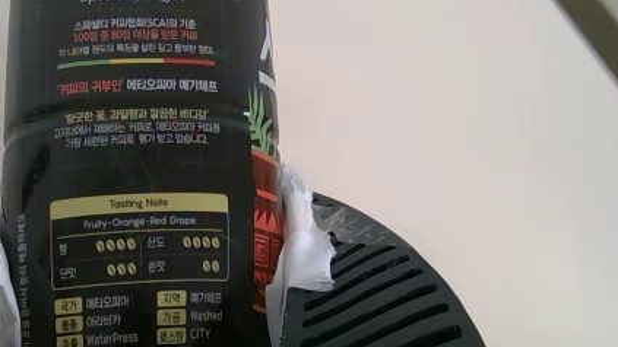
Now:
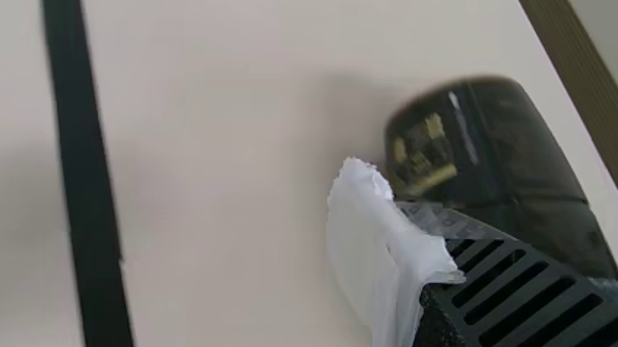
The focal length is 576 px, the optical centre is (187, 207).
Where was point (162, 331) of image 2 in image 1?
hidden
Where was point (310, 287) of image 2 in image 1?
hidden
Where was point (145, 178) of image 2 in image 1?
hidden
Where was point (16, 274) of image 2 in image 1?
hidden
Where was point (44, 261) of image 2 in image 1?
hidden
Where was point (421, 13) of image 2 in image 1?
out of view
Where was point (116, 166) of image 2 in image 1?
hidden
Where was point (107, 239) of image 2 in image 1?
hidden
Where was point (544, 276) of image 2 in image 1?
on the gripper
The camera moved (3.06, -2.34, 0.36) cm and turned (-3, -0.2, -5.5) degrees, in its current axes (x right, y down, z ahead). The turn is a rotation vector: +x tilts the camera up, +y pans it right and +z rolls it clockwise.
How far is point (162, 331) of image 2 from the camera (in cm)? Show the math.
Match in image 1: hidden, so can't triangulate
Estimated depth ≈ 21.5 cm
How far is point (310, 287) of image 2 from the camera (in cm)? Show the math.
Match in image 1: hidden, so can't triangulate
Estimated depth ≈ 24.2 cm
